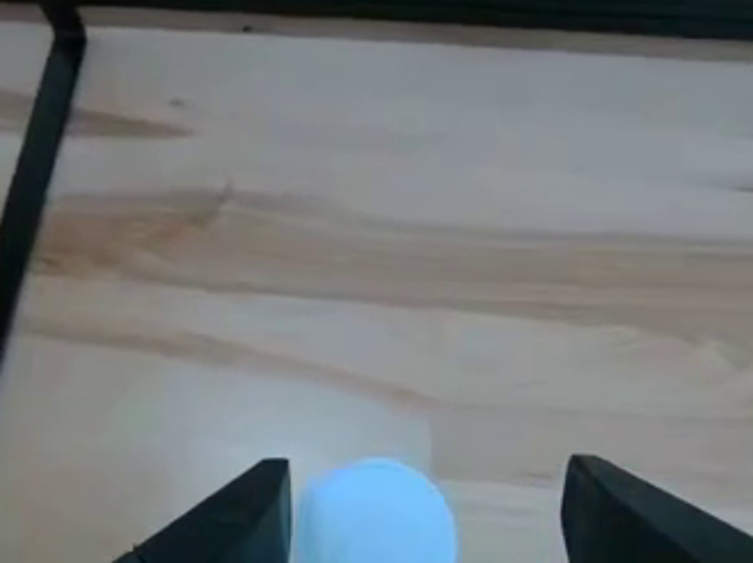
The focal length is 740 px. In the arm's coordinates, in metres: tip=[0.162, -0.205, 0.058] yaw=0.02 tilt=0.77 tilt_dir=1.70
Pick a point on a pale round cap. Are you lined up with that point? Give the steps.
Pale round cap: at (376, 545)
Where the gripper would land, going straight down: (433, 497)
Error right in the picture ~ -0.009 m
Error up in the picture ~ -0.007 m
Picture right, in the arm's axes = (cos(yaw), sin(yaw)) = (cos(0.02), sin(0.02)) = (1.000, 0.020)
Picture up, in the arm's axes = (-sin(yaw), cos(yaw)) = (-0.020, 1.000)
Move = error right * picture right + error up * picture up = -0.009 * (1.000, 0.020) + (-0.007) * (-0.020, 1.000) = (-0.009, -0.007) m
Goal = tip + move = (0.162, -0.205) + (-0.009, -0.007) = (0.153, -0.212) m
Length of the move = sqrt((-0.009)**2 + (-0.007)**2) = 0.011 m
Lined up (within 0.02 m)? 0.011 < 0.02, so yes
